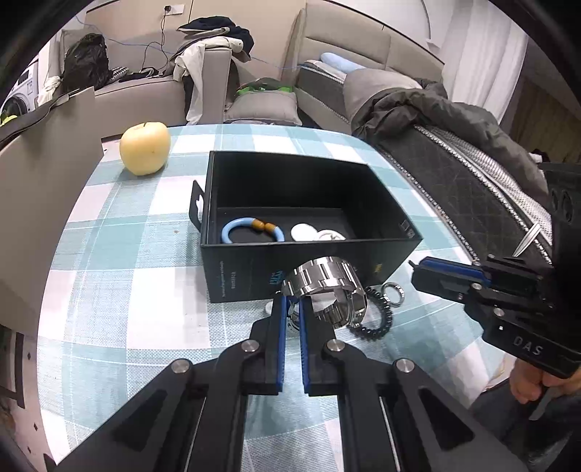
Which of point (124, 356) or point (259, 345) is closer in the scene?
point (259, 345)

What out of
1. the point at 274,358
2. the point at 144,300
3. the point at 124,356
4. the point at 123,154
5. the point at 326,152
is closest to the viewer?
the point at 274,358

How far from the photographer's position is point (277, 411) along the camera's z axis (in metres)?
0.126

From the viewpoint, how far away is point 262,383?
2.57 inches

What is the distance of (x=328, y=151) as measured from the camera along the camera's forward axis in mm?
407

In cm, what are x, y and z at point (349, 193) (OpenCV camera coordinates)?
(7.4, -6.7, 26.3)

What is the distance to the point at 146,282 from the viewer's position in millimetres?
165

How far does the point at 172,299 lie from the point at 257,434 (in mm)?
124

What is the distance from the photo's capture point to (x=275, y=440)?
0.111 meters

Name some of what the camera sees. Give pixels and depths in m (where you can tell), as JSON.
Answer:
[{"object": "open black box", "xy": [250, 265], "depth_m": 0.140}, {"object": "metal ring", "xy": [394, 293]}, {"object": "silver digital watch", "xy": [326, 286], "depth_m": 0.115}, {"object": "bracelet", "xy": [378, 319]}, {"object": "yellow apple", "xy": [145, 147], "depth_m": 0.212}]

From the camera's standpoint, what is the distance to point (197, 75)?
805 mm

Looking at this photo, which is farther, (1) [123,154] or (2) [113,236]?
(1) [123,154]

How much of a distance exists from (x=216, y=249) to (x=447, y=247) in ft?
1.138

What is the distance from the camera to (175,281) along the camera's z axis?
17.4 cm

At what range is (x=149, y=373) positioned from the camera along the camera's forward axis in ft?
0.393

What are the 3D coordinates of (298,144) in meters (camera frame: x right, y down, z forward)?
(0.016, -0.197, 0.396)

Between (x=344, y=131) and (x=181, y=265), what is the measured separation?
1.053 m

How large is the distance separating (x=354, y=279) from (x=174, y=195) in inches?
8.91
